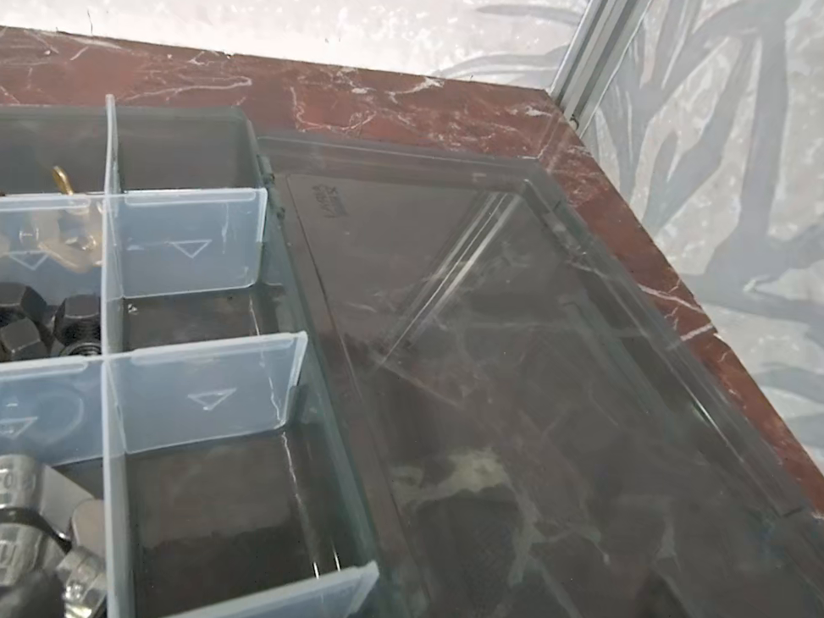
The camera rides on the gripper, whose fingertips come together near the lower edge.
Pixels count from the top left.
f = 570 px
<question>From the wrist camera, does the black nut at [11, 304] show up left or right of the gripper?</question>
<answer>Left.</answer>
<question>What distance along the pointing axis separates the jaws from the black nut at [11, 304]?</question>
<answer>12.6 cm.</answer>
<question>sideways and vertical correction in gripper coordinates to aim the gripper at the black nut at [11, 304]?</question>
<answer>Left 13.0 cm, down 2.1 cm.</answer>
